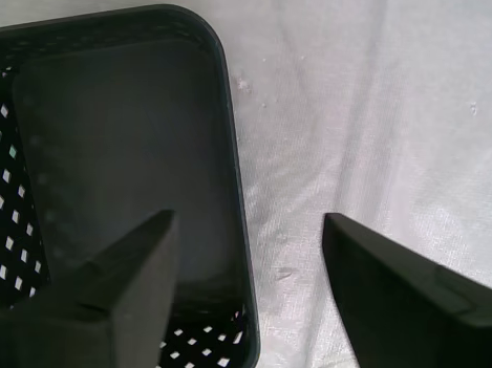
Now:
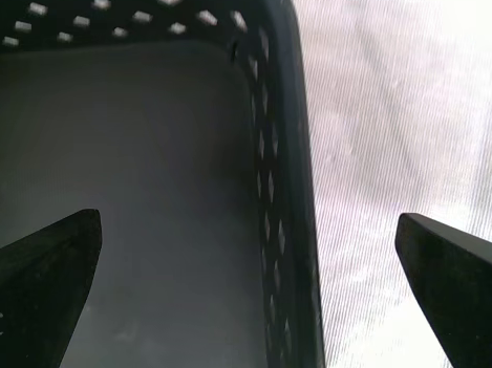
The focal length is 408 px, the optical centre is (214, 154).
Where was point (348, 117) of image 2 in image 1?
[274, 80]
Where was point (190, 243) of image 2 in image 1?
[184, 160]
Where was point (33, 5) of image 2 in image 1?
[84, 37]
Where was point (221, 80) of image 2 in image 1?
[196, 62]
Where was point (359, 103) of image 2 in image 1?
[280, 71]
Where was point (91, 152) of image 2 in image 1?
[122, 111]
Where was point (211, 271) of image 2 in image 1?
[197, 174]
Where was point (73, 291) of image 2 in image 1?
on the gripper
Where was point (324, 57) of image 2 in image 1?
[258, 43]
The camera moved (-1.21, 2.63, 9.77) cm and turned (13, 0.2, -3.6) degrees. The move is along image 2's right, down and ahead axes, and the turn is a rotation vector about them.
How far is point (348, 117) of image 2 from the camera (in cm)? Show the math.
In image 1: (274, 80)
Lens distortion: small
Without the rotation = (274, 80) rotated by (-13, -0.2, 3.6) degrees = (273, 177)
Disparity in x = 273 - 348 = -75 px
Pixels from centre = 273 - 214 = 59 px
Depth = (focal length * move right - pixels from centre * move ahead) / disparity = (408 * (-1.21) - 59 * 9.77) / (-75) = (-493.68 - 576.43) / (-75) = -1070.11 / (-75) = 14.3 cm
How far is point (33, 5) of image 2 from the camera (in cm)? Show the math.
In image 1: (84, 37)
Lens distortion: small
Without the rotation = (84, 37) rotated by (-13, -0.2, 3.6) degrees = (92, 125)
Disparity in y = 125 - 5 = 120 px
Pixels from centre = 125 - 154 = -29 px
Depth = (focal length * move down - pixels from centre * move ahead) / disparity = (408 * 2.63 - (-29) * 9.77) / 120 = (1073.04 - (-283.33)) / 120 = 1356.37 / 120 = 11.3 cm
